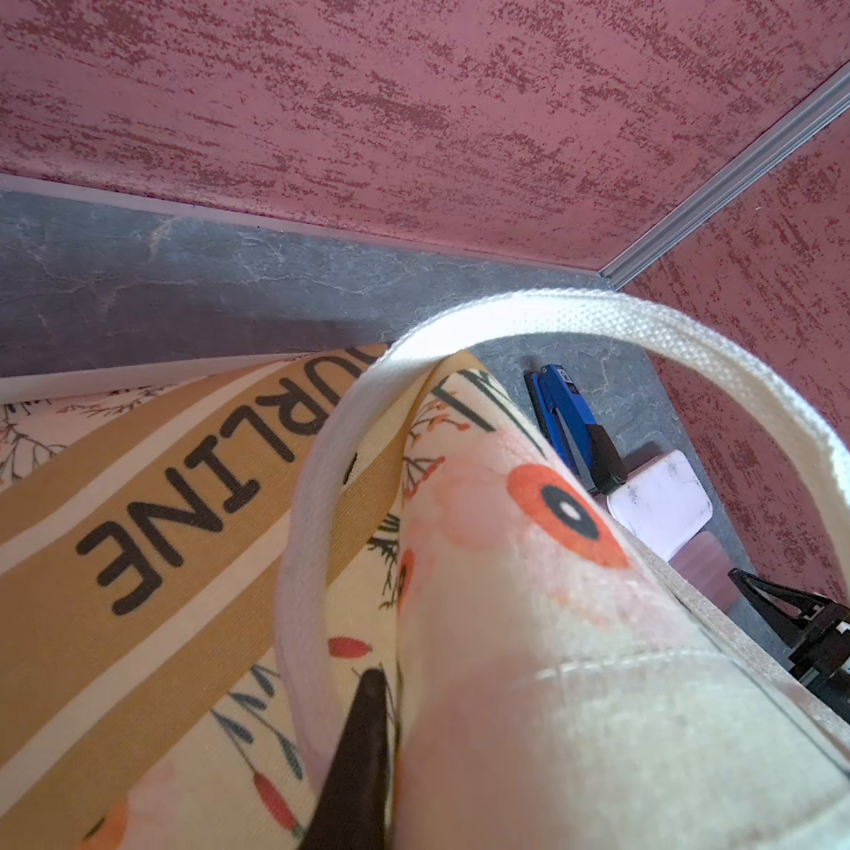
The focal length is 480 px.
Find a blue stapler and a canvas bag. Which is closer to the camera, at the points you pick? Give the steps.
Blue stapler: at (557, 399), depth ≈ 52.3 cm
Canvas bag: at (600, 718), depth ≈ 6.7 cm
Compare the depths: 6.7 < 52.3
Closer to the camera: canvas bag
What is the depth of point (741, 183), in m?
0.671
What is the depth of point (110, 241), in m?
0.356
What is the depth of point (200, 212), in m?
0.408
